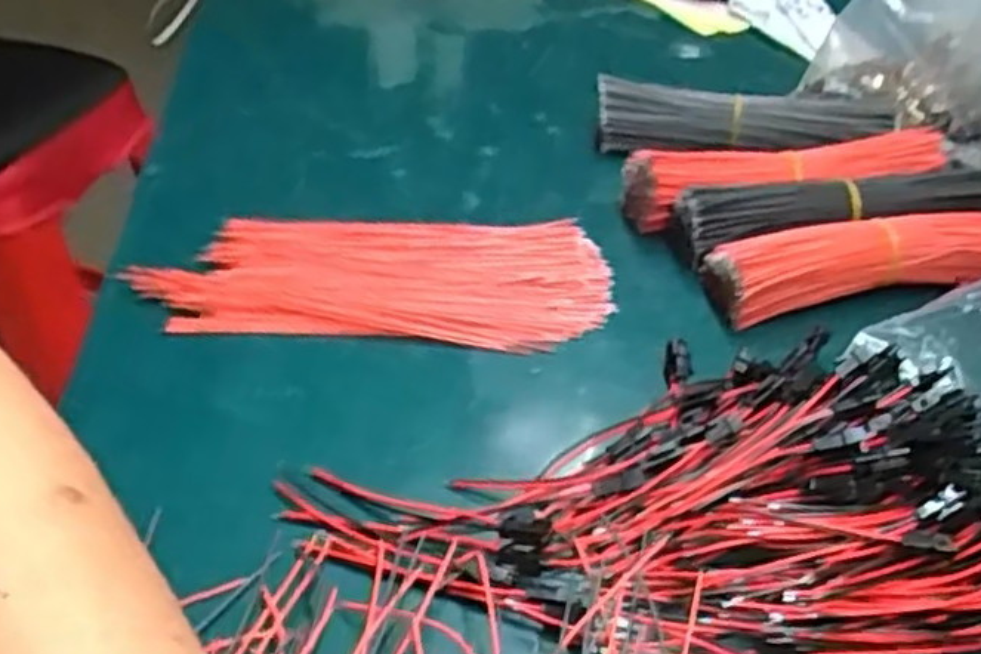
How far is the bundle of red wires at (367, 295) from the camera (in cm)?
47.2
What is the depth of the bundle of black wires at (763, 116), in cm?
60.0
